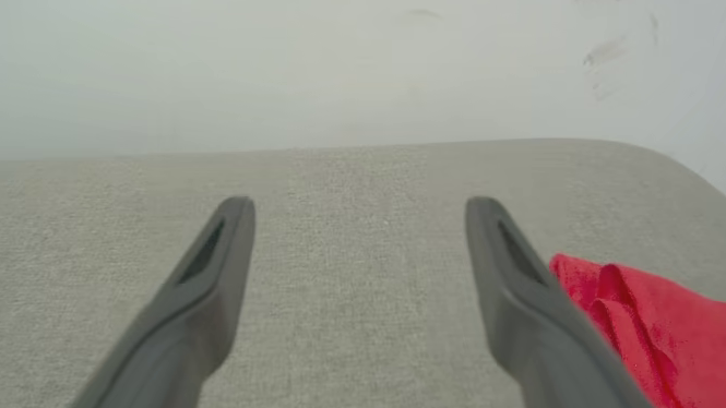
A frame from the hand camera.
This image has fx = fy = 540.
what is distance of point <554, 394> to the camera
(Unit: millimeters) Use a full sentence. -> Seen from the camera, point <554, 394> lies at a depth of 71 millimeters.
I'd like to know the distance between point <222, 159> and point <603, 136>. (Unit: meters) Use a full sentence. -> A string stretched from point <222, 159> to point <603, 136> would measure 0.460 meters.
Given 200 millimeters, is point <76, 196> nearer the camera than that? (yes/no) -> no
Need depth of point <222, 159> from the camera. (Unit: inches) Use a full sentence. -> The z-distance from the camera to point <222, 159> is 16.7 inches.
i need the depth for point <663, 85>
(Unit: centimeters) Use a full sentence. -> Seen from the camera, point <663, 85> lies at a depth of 61.0 centimeters.
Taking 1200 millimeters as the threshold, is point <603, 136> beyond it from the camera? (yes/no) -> no
